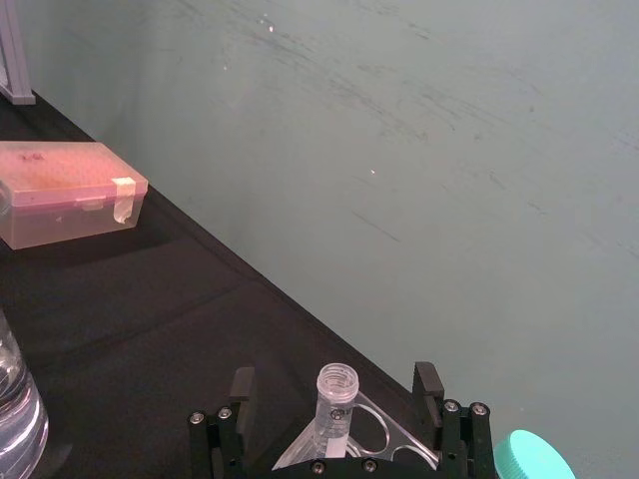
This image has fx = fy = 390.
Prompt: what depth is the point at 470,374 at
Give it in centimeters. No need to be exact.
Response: The point at 470,374 sits about 71 cm away.

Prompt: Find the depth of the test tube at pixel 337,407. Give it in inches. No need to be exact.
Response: The camera is 7 in from the test tube at pixel 337,407.

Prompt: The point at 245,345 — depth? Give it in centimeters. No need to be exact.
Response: About 35 cm.

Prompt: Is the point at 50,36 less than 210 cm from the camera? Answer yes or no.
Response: yes

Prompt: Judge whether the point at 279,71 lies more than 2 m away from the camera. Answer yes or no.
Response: no

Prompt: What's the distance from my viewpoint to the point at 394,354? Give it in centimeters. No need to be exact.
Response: I'd say 78 cm.

